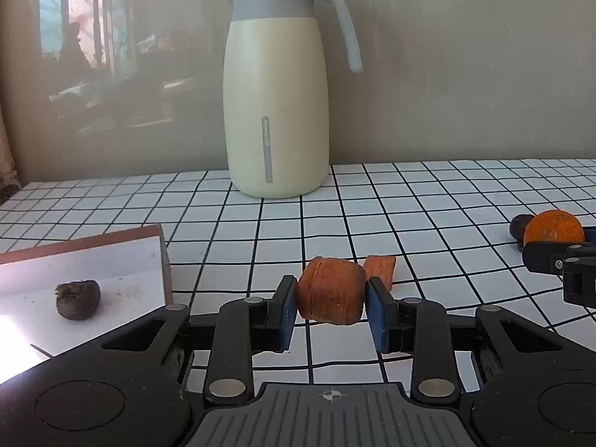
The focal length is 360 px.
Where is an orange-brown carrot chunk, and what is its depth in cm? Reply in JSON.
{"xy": [330, 295], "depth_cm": 13.4}
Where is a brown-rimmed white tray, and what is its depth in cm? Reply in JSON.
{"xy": [142, 252], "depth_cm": 28.2}
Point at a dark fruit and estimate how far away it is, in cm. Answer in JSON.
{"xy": [78, 298], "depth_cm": 22.1}
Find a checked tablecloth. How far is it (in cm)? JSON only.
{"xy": [427, 203], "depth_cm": 41.9}
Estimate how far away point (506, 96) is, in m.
0.54
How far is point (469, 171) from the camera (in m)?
0.51
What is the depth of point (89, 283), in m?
0.24
